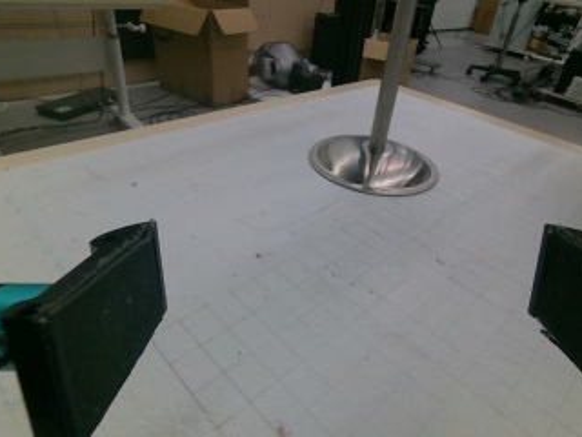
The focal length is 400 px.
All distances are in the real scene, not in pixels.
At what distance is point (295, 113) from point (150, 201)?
28.6 cm

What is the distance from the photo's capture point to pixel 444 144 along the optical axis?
525mm

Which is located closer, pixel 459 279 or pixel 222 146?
pixel 459 279

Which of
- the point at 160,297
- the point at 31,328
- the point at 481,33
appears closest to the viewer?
the point at 31,328

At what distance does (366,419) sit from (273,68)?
262.2cm

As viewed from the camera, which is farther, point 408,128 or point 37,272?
point 408,128

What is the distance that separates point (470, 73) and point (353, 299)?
13.099 ft

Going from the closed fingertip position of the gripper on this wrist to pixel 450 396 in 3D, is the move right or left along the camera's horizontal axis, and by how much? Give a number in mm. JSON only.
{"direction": "right", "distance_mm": 76}

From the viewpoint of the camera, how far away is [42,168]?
39.3 cm

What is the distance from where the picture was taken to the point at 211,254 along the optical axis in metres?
0.31

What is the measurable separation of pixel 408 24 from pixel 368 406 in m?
0.33

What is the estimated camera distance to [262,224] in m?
0.34

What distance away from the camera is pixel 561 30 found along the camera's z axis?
3589mm

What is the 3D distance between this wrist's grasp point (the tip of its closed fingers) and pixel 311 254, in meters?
0.20

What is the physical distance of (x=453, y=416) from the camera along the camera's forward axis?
0.21 m

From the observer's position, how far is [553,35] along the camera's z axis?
3.63 m

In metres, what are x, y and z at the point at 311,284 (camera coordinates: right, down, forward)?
(0.016, 0.048, 0.286)

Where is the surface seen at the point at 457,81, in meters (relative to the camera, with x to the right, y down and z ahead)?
(1.467, -1.209, 3.402)

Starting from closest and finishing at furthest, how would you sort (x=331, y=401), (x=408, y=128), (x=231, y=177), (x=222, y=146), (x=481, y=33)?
(x=331, y=401)
(x=231, y=177)
(x=222, y=146)
(x=408, y=128)
(x=481, y=33)

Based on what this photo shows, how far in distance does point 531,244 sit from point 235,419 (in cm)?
29.6

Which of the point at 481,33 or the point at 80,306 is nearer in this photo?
the point at 80,306

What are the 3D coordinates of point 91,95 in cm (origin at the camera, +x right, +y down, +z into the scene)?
(-106.4, -65.8, 215.2)

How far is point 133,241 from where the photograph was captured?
8.1cm

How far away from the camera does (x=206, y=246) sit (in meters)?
0.31

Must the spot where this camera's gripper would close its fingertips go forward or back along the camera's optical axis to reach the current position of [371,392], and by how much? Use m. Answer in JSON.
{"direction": "forward", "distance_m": 0.105}

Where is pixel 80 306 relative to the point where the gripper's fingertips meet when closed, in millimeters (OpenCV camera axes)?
(-48, 6, -49)

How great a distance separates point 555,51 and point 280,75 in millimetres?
2879
